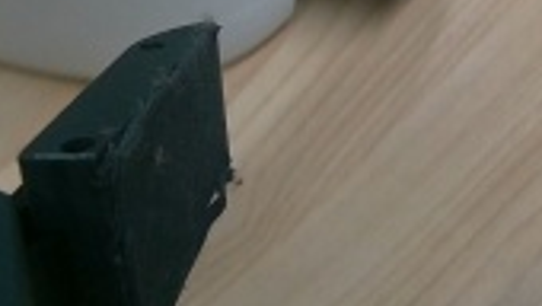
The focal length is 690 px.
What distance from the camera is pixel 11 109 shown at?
0.208 metres

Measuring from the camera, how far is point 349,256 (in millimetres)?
174

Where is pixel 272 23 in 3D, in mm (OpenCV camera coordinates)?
(1, -37, 202)

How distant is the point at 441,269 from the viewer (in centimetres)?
16.9

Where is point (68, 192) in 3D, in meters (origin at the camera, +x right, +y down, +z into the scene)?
(-0.020, 0.004, 0.078)

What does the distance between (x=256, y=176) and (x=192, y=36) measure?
0.299ft

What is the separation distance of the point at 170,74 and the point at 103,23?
0.322 ft

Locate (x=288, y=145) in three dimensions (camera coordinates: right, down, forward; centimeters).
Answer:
(0.5, -0.2, 19.2)

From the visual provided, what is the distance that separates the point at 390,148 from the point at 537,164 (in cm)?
4.0

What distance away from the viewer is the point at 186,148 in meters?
0.095

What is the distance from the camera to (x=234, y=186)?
0.616 ft

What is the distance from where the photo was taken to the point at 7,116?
20.7 cm

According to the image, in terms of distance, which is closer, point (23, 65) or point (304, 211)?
point (304, 211)

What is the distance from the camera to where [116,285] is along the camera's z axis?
0.082 meters

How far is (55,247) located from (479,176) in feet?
0.414

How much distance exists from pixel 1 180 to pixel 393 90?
0.106m

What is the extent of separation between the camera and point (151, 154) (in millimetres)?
85

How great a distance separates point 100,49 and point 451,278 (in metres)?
0.108

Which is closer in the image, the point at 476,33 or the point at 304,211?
the point at 304,211

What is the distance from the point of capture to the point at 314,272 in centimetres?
17.3
